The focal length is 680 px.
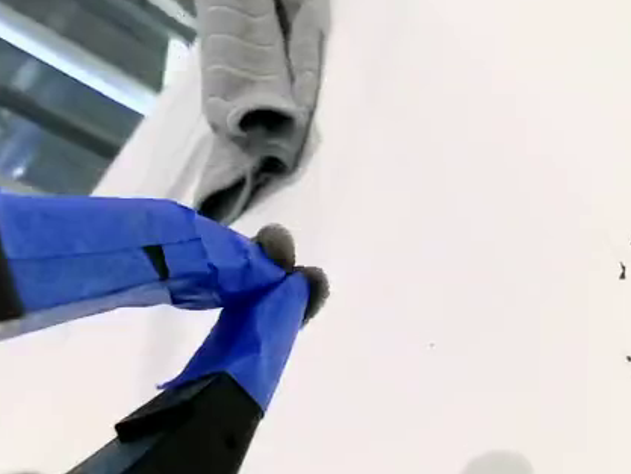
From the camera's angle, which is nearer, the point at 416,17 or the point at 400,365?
the point at 400,365

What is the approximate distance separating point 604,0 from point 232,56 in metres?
0.21

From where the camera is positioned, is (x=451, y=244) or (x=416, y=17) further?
(x=416, y=17)

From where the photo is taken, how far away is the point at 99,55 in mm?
2728

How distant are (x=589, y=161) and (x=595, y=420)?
7.5cm

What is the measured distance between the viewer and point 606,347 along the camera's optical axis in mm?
160

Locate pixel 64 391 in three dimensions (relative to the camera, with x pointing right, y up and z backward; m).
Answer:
(-0.165, -0.101, -0.466)

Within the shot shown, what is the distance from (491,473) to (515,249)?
64 millimetres

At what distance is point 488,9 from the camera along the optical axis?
27.7 centimetres

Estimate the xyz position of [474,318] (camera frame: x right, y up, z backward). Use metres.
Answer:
(0.047, -0.024, -0.200)

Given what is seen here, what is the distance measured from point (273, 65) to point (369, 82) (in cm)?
6.8

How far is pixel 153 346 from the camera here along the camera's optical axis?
379 mm

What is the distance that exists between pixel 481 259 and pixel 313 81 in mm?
209

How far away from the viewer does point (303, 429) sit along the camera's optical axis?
0.24 metres

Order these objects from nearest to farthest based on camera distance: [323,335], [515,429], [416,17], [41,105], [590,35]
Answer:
[515,429]
[590,35]
[323,335]
[416,17]
[41,105]

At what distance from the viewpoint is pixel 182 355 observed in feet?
1.14

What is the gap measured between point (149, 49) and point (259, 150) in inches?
103.32

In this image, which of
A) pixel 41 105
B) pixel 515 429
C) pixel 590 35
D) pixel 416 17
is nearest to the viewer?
pixel 515 429

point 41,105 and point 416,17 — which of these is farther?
point 41,105

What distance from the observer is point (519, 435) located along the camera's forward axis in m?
0.17

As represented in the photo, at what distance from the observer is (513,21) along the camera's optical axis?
0.26 meters

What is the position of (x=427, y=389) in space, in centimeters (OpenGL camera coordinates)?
(3.3, -4.5, -20.3)

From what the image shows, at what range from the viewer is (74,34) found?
2726 mm
